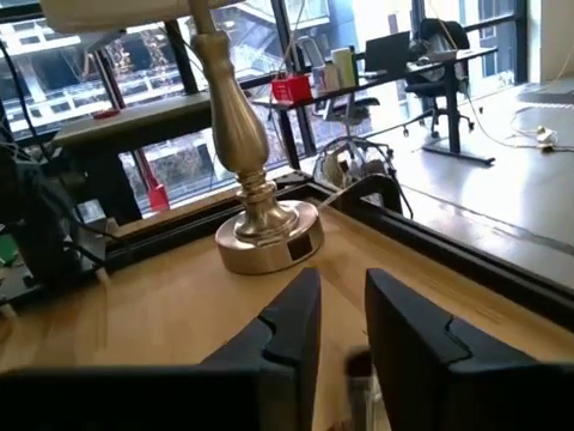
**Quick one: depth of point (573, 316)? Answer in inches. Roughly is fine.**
10 inches

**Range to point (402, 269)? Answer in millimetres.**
366 millimetres

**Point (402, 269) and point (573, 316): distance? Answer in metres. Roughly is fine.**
0.14 metres

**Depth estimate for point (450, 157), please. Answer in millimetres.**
3080 millimetres

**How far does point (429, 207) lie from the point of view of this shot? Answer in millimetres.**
2370 millimetres

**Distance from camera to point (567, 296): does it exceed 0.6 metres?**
no

